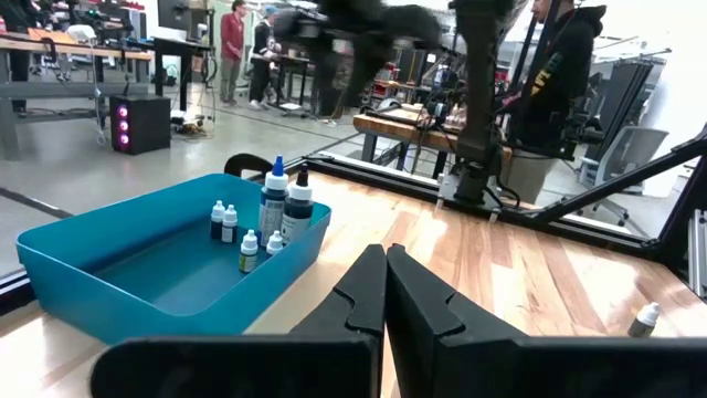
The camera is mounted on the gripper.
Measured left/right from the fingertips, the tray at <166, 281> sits 20.7 centimeters left.
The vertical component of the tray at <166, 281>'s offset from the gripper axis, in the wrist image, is 14.6 centimeters down.
